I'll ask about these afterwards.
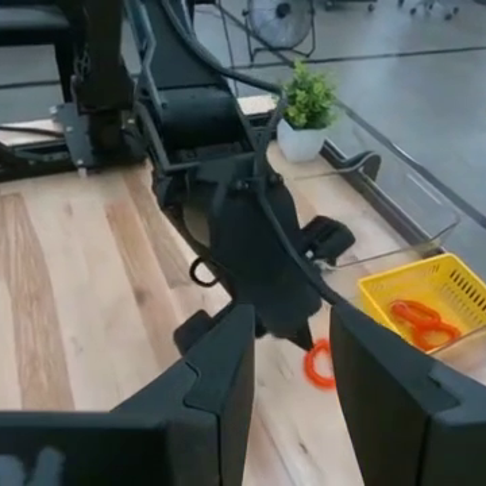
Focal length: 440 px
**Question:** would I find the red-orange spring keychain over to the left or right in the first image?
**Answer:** right

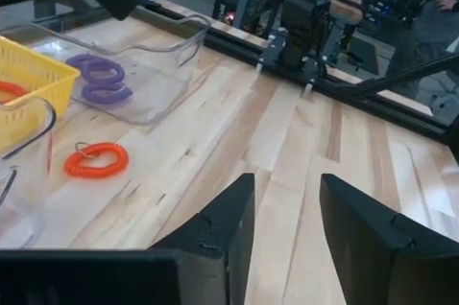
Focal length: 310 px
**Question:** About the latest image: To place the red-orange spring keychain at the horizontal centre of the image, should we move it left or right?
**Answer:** right

